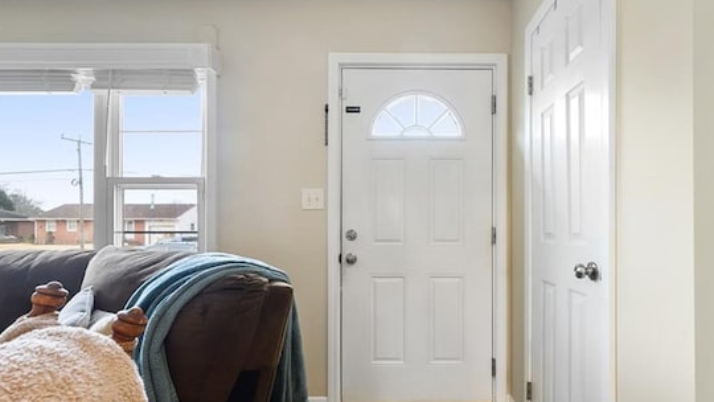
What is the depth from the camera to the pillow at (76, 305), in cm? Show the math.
Edges: (86, 287), (86, 328)
True span across the view ~ 12.8 cm
Apparent span = 328 - 287 = 41 px
Focal length ~ 460 px
Distance from the camera = focal length * true span / apparent span = 460 * 12.8 / 41 = 143.6 cm
